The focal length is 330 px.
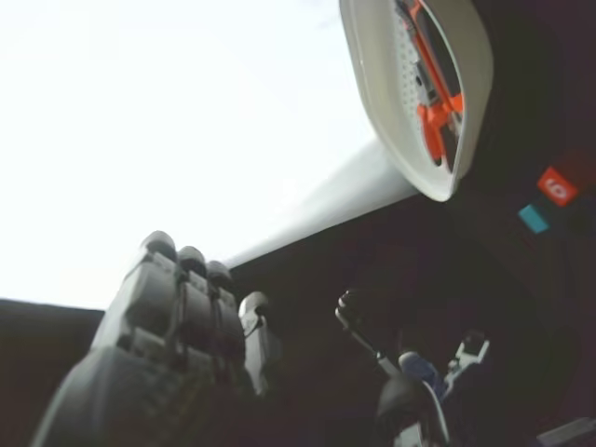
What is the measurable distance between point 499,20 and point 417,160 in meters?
0.237

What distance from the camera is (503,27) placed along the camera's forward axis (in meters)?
0.201

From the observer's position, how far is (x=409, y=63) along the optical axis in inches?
13.73

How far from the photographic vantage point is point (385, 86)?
396 mm

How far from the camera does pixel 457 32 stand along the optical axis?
0.190 metres

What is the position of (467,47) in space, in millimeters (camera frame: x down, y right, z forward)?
(-132, 104, 199)

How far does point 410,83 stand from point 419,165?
105 millimetres

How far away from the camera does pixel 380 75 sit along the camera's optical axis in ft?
1.252

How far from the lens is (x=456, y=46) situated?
7.51 inches

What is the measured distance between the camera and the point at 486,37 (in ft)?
0.697

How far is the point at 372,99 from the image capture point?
1.359ft

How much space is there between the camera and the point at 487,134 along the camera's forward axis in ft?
0.927

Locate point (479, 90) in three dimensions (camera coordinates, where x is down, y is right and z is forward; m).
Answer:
(-0.117, 0.124, 0.224)

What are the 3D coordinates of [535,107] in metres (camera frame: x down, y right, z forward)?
(-0.101, 0.159, 0.214)
